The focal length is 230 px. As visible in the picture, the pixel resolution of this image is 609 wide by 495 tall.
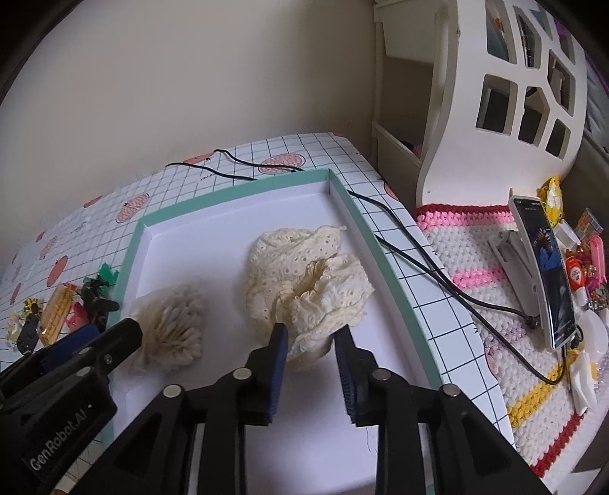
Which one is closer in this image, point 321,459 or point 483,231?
point 321,459

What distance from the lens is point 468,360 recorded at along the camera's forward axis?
5.42 inches

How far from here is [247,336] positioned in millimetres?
161

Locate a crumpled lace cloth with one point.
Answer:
(304, 273)

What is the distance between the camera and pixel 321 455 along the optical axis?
0.11 metres

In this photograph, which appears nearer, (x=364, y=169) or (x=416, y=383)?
(x=416, y=383)

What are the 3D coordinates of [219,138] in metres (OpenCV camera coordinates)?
(-0.162, -0.240, 0.366)

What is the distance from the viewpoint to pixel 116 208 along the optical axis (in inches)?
11.50

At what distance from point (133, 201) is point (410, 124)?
1.667 ft

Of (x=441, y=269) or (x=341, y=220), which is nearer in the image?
(x=441, y=269)

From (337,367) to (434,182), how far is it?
0.20m

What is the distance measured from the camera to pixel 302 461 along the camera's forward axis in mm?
109

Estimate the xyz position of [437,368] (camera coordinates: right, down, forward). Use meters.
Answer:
(0.077, 0.059, 0.112)

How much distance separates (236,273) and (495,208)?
1.070 ft

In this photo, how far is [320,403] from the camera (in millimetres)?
132

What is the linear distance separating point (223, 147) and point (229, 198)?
22.7 cm

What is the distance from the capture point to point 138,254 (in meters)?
0.20

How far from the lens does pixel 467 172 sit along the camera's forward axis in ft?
0.65
